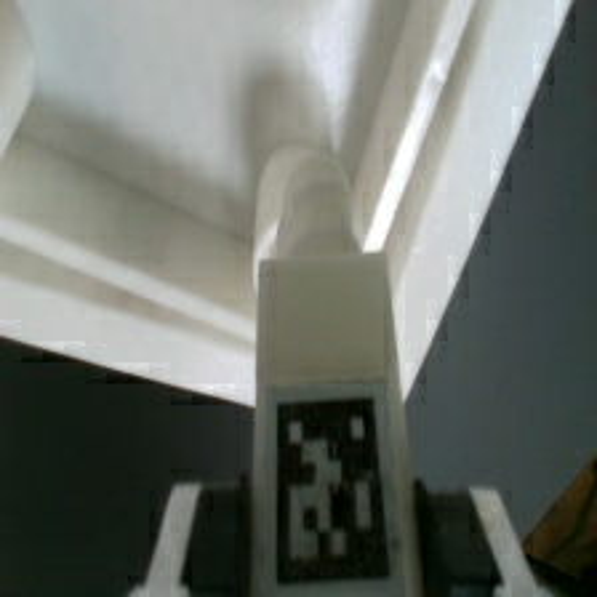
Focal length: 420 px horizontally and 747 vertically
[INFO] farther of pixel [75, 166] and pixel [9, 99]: pixel [75, 166]
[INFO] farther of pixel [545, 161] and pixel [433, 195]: pixel [545, 161]
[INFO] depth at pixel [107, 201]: 16.1 centimetres
